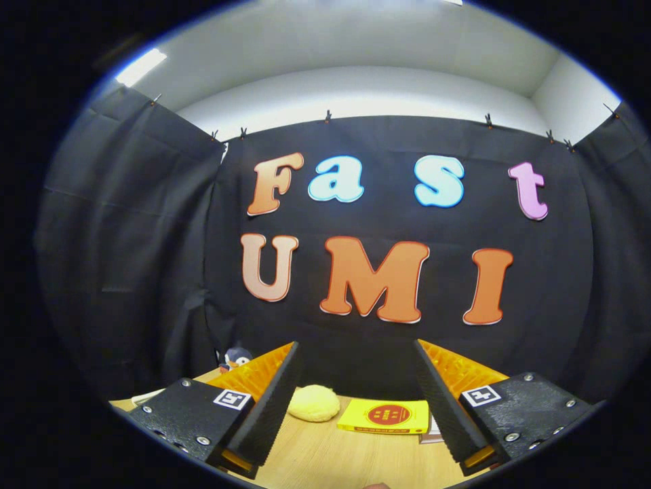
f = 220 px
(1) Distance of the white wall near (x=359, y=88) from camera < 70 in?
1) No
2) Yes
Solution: 2) Yes
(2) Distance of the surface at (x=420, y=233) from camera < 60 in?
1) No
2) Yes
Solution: 2) Yes
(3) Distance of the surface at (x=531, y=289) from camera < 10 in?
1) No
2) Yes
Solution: 1) No
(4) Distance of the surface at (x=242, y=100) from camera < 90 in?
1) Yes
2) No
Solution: 1) Yes
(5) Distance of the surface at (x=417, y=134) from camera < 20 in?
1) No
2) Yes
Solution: 1) No
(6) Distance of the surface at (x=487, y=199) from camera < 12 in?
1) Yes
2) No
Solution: 2) No
